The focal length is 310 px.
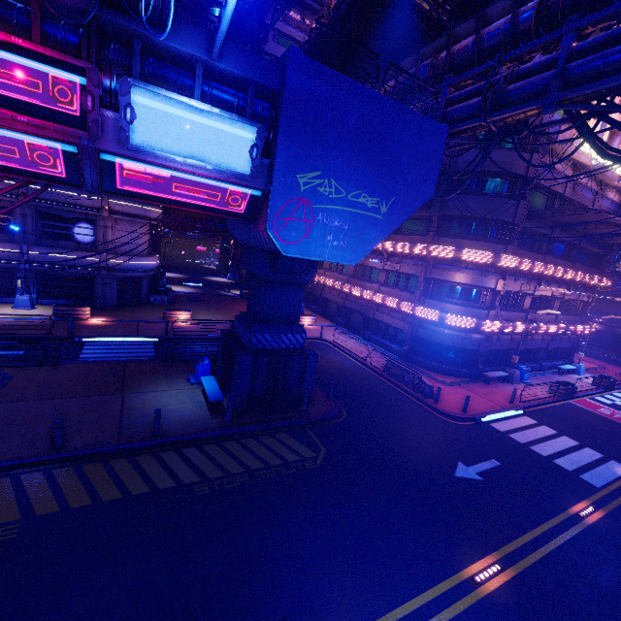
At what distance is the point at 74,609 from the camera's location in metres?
6.36

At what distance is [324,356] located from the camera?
24.0m

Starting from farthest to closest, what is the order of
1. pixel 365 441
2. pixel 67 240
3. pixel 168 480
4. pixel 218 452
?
pixel 67 240 → pixel 365 441 → pixel 218 452 → pixel 168 480

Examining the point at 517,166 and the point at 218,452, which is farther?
the point at 517,166

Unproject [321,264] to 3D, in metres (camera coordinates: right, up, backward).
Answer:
(1.41, 5.84, -39.31)

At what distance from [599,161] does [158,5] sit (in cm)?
2810

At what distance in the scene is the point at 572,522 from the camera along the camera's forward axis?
1097 cm

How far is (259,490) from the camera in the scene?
33.3ft

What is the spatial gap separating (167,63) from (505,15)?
1412 centimetres

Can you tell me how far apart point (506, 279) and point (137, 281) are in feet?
103

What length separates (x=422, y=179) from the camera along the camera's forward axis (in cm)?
1288

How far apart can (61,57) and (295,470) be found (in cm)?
1327

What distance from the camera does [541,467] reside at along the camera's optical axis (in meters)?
14.0

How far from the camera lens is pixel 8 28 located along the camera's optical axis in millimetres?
6930

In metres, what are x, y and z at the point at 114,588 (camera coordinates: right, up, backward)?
(-4.32, -6.12, -6.83)

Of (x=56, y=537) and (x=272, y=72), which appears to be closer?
(x=56, y=537)

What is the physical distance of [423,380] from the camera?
1936 centimetres

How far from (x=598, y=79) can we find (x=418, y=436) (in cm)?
1493

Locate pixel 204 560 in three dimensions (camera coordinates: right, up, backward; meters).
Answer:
(-2.64, -6.21, -7.72)

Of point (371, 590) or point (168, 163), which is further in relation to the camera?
point (168, 163)

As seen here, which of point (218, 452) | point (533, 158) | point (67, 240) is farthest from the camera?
point (67, 240)

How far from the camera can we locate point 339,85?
10.3 metres

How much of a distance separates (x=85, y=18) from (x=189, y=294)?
34.2 m
